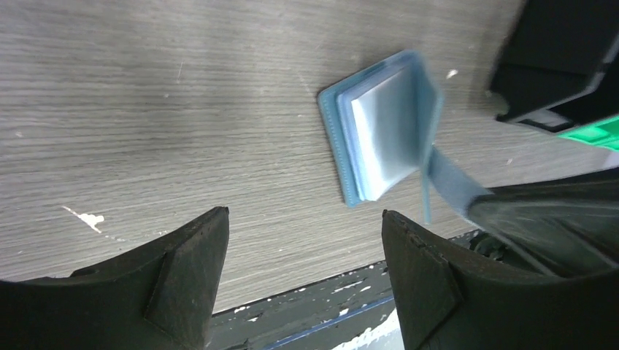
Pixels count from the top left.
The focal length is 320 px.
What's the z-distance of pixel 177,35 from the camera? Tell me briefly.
The estimated depth of pixel 177,35 from the camera is 153 millimeters.
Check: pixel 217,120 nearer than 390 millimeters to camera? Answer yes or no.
Yes
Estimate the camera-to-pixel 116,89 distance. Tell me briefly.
The estimated depth of pixel 116,89 from the camera is 150 millimeters.
